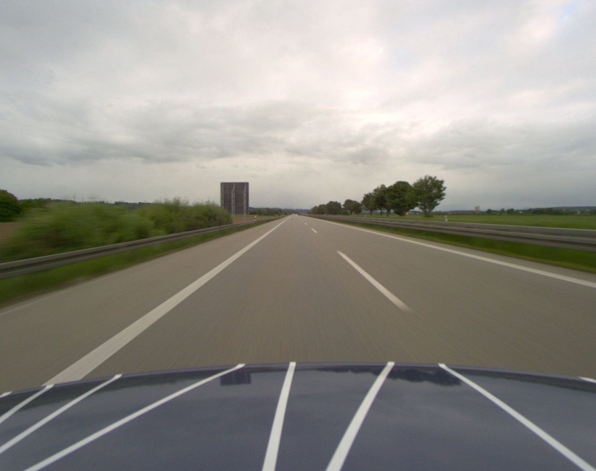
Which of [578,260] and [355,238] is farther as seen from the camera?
[355,238]

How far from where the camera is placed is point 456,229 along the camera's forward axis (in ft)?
49.4

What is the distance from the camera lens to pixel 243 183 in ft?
148

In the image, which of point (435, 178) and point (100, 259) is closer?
point (100, 259)

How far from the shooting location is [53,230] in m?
12.4

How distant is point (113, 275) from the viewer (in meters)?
8.44

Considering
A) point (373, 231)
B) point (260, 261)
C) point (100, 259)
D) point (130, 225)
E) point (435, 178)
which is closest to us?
point (100, 259)

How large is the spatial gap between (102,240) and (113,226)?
129cm

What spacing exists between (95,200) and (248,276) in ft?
36.9

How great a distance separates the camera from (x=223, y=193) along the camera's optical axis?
1775 inches

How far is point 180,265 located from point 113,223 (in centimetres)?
719

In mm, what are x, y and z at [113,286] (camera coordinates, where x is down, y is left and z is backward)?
(1256, 4588, -7255)

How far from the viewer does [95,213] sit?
1405 centimetres

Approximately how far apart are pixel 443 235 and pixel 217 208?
885 inches

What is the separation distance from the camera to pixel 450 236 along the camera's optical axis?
1381cm

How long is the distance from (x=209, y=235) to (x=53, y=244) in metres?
8.58

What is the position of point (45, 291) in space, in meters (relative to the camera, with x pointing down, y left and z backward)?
(1.22, 5.56, -6.39)

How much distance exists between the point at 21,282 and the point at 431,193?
65.9 m

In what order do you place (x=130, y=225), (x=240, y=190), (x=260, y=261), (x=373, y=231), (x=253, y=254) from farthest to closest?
(x=240, y=190)
(x=373, y=231)
(x=130, y=225)
(x=253, y=254)
(x=260, y=261)

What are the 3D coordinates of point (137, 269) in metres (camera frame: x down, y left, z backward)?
(1.09, 5.30, -9.56)

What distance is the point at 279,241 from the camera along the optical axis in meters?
16.9

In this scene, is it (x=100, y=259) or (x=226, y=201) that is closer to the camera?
(x=100, y=259)

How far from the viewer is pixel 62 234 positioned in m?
12.4
